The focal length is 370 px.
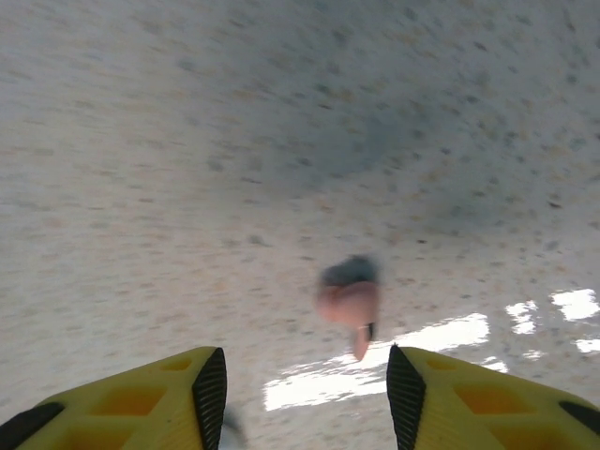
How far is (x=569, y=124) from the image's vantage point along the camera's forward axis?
0.343 feet

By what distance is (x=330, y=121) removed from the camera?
0.122m

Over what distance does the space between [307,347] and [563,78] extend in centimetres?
12.2

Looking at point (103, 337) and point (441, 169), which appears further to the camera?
point (103, 337)

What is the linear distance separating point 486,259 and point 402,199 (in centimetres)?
3.3

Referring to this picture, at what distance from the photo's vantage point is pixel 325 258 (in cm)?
13.4

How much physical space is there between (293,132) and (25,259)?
0.480 ft

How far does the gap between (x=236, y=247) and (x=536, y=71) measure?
0.370ft

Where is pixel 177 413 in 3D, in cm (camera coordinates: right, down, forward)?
(-2.1, 3.1, 6.1)

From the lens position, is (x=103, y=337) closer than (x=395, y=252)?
No

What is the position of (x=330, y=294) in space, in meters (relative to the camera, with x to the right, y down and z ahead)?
(0.011, 0.024, 0.135)

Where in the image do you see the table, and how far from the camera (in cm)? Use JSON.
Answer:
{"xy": [141, 141], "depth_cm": 14.2}

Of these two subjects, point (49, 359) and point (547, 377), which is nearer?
point (547, 377)

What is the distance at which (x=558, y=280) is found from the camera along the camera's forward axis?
0.115 m

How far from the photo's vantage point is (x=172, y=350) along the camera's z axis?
16.4cm

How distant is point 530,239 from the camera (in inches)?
4.51

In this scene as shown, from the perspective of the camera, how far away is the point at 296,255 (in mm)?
137

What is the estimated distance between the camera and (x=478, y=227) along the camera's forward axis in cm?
11.8
